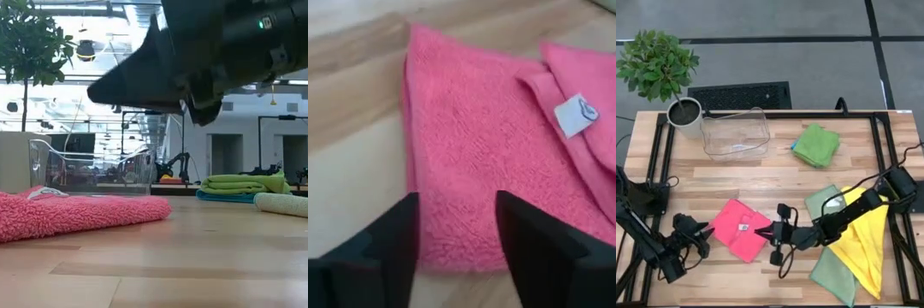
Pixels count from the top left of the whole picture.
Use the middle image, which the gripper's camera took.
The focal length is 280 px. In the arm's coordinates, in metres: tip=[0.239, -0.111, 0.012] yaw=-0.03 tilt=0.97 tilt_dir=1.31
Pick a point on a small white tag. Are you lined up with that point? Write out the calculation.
Small white tag: pixel (576, 115)
Going straight down, the gripper lands at: (438, 222)
Offset right in the image ≈ 0.092 m
Offset up in the image ≈ 0.076 m
Image right, in the arm's axes = (cos(yaw), sin(yaw)) = (cos(-0.03), sin(-0.03)) = (1.000, -0.030)
Image up, in the arm's axes = (-sin(yaw), cos(yaw)) = (0.030, 1.000)
Move = offset right × image right + offset up × image up = 0.092 × (1.000, -0.030) + 0.076 × (0.030, 1.000) = (0.094, 0.073) m
Goal = tip + move = (0.239, -0.111) + (0.094, 0.073) = (0.333, -0.038) m
Length of the move = √(0.094² + 0.073²) = 0.119 m
Lined up (within 0.02 m)? 0.119 ≥ 0.02, so no
